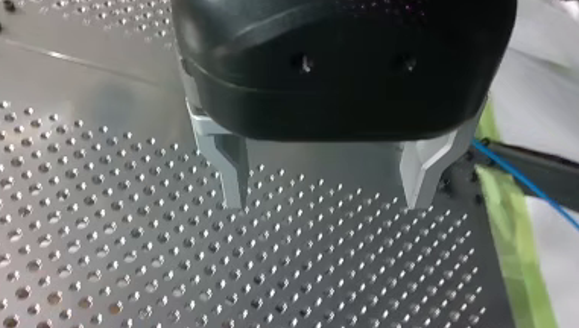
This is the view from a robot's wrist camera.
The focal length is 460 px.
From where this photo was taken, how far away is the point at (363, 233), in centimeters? 42.6 cm or so.
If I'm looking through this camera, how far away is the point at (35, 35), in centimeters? It's roughly 43.5 cm from the lens.
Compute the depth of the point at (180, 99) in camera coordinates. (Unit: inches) About 17.6 in from the camera.
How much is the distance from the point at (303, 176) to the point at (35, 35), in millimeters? About 282 mm, straight-line.
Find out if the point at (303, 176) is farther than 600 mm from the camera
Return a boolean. False
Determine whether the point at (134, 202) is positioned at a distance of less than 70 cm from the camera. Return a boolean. True
